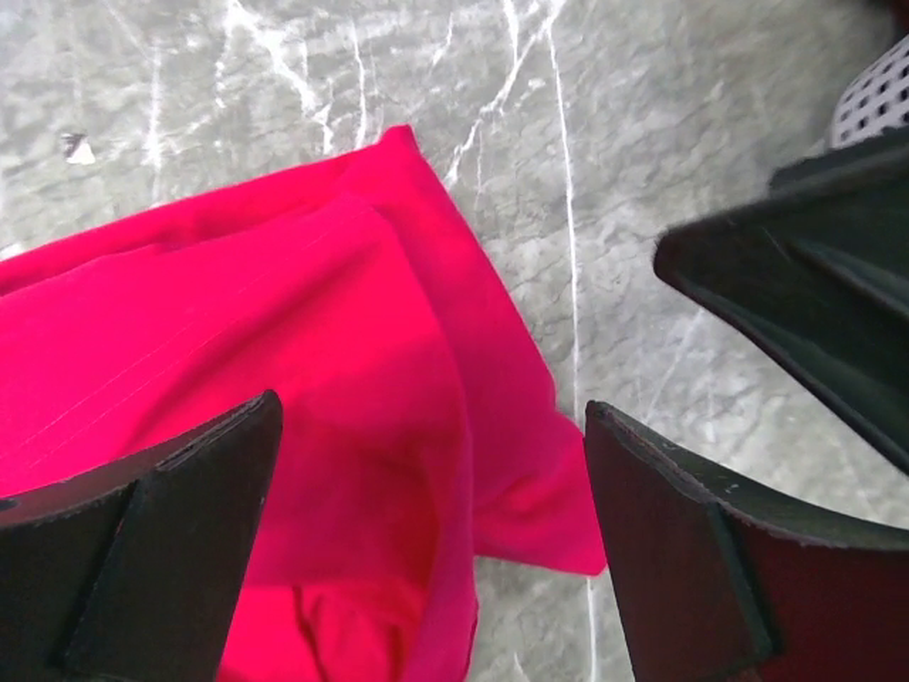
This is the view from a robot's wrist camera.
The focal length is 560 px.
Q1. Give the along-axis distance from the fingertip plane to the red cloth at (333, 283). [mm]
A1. Looks like 47mm.

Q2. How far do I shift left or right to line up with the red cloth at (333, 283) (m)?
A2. 0.033m to the left.

